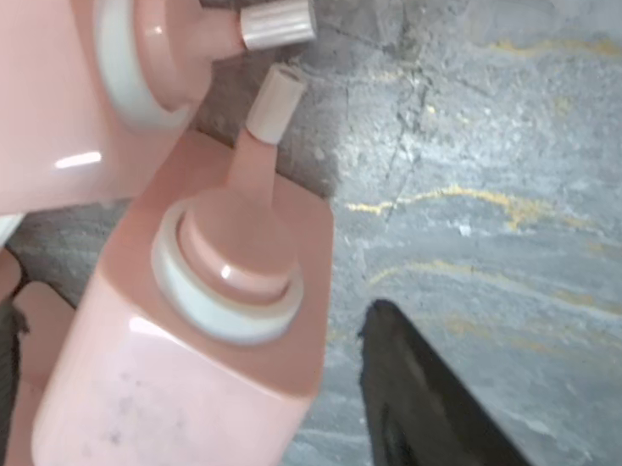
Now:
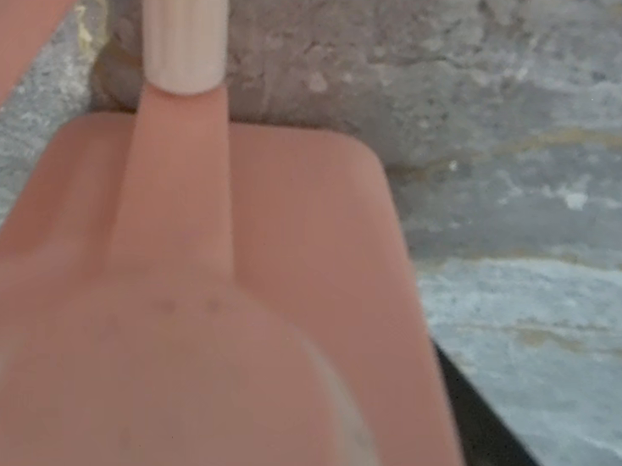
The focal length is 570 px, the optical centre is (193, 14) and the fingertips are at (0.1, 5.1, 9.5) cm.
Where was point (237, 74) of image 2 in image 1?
[277, 147]
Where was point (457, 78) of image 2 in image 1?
[390, 154]
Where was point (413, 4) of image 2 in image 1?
[364, 114]
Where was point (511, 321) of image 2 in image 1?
[443, 313]
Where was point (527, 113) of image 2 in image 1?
[430, 175]
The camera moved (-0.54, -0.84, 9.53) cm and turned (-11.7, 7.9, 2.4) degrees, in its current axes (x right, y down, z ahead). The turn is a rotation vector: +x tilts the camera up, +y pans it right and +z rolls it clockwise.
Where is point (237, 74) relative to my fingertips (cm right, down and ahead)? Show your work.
Match in image 1: (277, 147)
Lens distortion: small, but non-square pixels can throw off triangulation
Depth ≈ 9.6 cm
Right of the camera = (x - centre x) · depth / focal length = (237 - 193) · 9.6 / 570 = 0.7 cm
Down from the camera = (y - centre y) · depth / focal length = (74 - 14) · 9.6 / 570 = 1.0 cm
From the fingertips = (right, down, depth) - fingertips = (0.7, 1.0, 9.6) - (0.1, 5.1, 9.5) = (0.6, -4.1, 0.1) cm
If I closed now, would that point be between the fingertips? no
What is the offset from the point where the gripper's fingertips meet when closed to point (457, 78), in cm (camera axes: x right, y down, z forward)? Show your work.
Match in image 1: (390, 154)
Lens distortion: small
Without the rotation = (390, 154) rotated by (11.7, -7.9, -2.4) degrees = (304, 26)
Disparity in x = 304 - 457 = -153 px
Pixels from centre = 304 - 193 = 111 px
Depth = (focal length · move right - pixels from centre · move ahead) / disparity = (570 · (-0.54) - 111 · 9.53) / (-153) = (-307.8 - 1057.83) / (-153) = -1365.63 / (-153) = 8.9 cm
Right of the camera = (x - centre x) · depth / focal length = (457 - 193) · 8.9 / 570 = 4.1 cm
Down from the camera = (y - centre y) · depth / focal length = (78 - 14) · 8.9 / 570 = 1.0 cm
From the fingertips = (right, down, depth) - fingertips = (4.1, 1.0, 8.9) - (0.1, 5.1, 9.5) = (4.0, -4.1, -0.6) cm
If I closed now, would that point be between the fingertips? no
